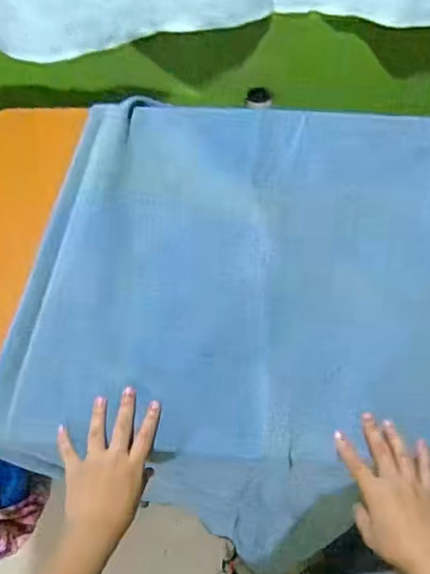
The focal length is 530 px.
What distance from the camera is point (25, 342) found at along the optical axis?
24.28 inches

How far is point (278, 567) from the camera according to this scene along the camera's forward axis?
106.2 centimetres

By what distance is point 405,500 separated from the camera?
45.6cm

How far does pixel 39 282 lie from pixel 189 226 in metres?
0.190

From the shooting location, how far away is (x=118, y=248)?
68.3 cm

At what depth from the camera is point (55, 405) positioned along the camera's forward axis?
1.944 feet

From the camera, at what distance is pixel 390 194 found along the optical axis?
25.82 inches

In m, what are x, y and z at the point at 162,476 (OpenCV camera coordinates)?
(-0.110, 0.432, 1.150)

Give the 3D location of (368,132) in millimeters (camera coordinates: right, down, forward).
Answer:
(211, -198, 728)

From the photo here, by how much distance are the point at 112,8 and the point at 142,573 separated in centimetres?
107.5

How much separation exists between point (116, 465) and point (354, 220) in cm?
38.9

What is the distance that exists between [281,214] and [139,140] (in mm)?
230

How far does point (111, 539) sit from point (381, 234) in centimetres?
44.6

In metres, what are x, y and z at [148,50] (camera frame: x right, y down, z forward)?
(-0.123, -0.474, 1.219)

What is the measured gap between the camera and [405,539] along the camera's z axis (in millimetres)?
430

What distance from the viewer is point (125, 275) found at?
669 mm

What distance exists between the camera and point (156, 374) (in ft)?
1.999
